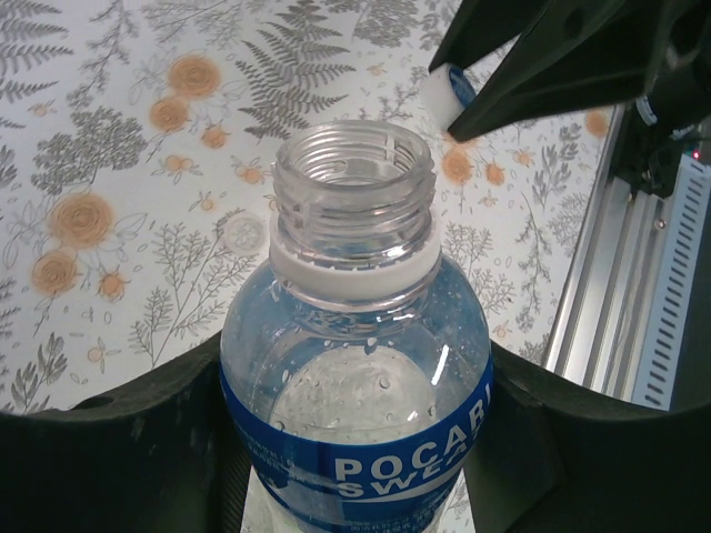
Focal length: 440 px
Input: What's the range from the camera to pixel x=687, y=295? Use mm. Roughly is fine.
Output: 427
Input: Distance, pixel x=516, y=423 to the blue-labelled bottle @ x=356, y=378? Use mm. Roughly is fine.
Output: 33
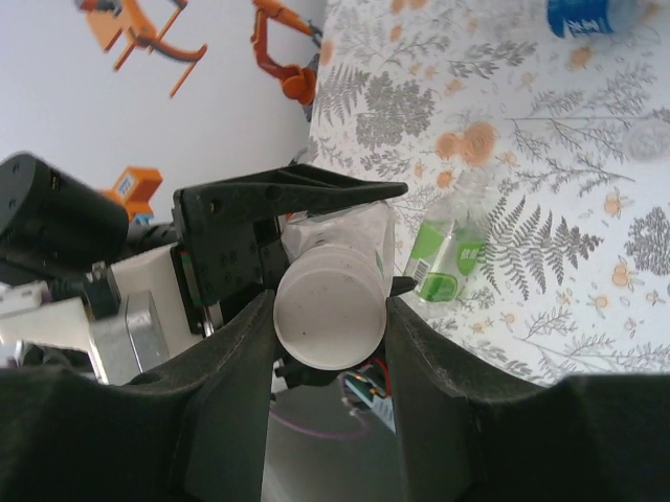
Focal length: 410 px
Input: What's the range from the camera to the slim bottle @ x=445, y=256? Use mm. Roughly is fine.
Output: 420
Input: Distance, the cap @ x=330, y=315 to the slim bottle @ x=445, y=256? Use mm. Roughly is fine.
Output: 298
